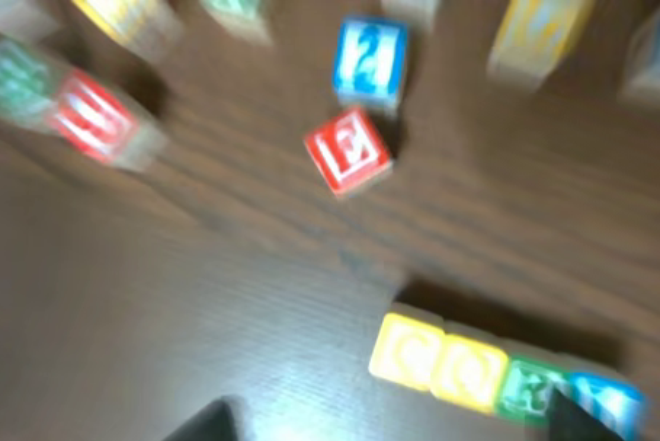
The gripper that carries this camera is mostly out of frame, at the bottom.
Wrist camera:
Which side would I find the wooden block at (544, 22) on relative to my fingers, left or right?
right
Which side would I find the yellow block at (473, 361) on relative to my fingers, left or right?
right
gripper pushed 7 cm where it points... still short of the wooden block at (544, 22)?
yes
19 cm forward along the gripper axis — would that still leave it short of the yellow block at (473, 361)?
no
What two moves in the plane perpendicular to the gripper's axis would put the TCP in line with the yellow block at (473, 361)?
right by 4.2 cm and down by 6.0 cm
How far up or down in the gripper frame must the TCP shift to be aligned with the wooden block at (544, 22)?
up by 8.0 cm
